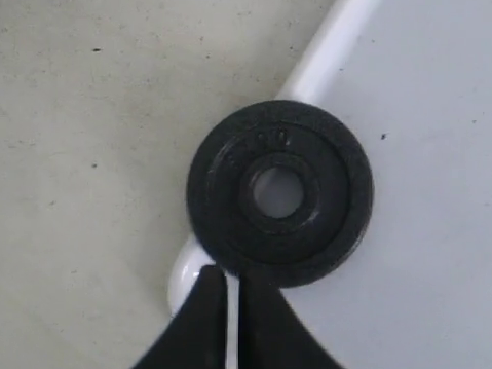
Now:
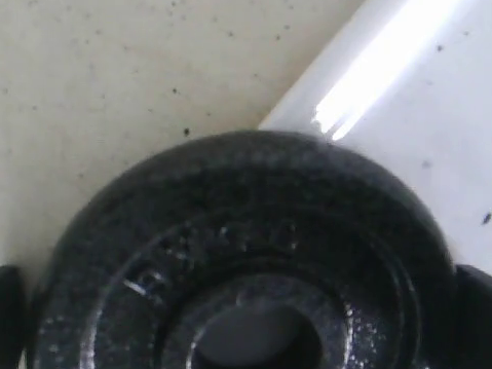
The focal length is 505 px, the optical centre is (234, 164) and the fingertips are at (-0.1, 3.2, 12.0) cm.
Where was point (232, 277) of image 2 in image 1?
[264, 154]
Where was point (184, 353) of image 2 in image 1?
[248, 186]
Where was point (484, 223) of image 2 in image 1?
[382, 139]
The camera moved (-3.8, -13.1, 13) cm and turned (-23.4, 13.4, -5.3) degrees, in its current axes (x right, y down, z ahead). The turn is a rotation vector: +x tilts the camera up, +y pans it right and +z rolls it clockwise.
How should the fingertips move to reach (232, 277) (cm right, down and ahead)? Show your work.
Match in image 1: (264, 154)
Lens distortion: small
With the camera's turn undone = (264, 154) rotated by (23.4, -13.4, 5.3) degrees = (152, -72)
Parallax in y = -72 − 277 = -349 px
Pixels from centre = -72 − 164 = -236 px
Depth = (focal length × move down − pixels from centre × move ahead) / parallax = (505 × (-13.1) − (-236) × 13) / (-349) = (-6615.5 − (-3068)) / (-349) = -3547.5 / (-349) = 10.2 cm
Right of the camera = (x − centre x) × depth / focal length = (232 − 234) × 10.2 / 505 = 0.0 cm
Down from the camera = (y − centre y) × depth / focal length = (277 − 164) × 10.2 / 505 = 2.3 cm
Offset = (right, down, depth) − fingertips = (0.0, 2.3, 10.2) − (-0.1, 3.2, 12.0) = (0.1, -0.9, -1.8) cm
Between the fingers? maybe
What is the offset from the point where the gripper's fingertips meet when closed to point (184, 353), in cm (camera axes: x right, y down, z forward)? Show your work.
Match in image 1: (248, 186)
Lens distortion: small
With the camera's turn undone = (248, 186) rotated by (23.4, -13.4, 5.3) degrees = (132, -36)
Parallax in y = -36 − 353 = -389 px
Pixels from centre = -36 − 164 = -200 px
Depth = (focal length × move down − pixels from centre × move ahead) / parallax = (505 × (-13.1) − (-200) × 13) / (-389) = (-6615.5 − (-2600)) / (-389) = -4015.5 / (-389) = 10.3 cm
Right of the camera = (x − centre x) × depth / focal length = (184 − 234) × 10.3 / 505 = -1.0 cm
Down from the camera = (y − centre y) × depth / focal length = (353 − 164) × 10.3 / 505 = 3.9 cm
Offset = (right, down, depth) − fingertips = (-1.0, 3.9, 10.3) − (-0.1, 3.2, 12.0) = (-0.9, 0.7, -1.7) cm
Between the fingers? yes
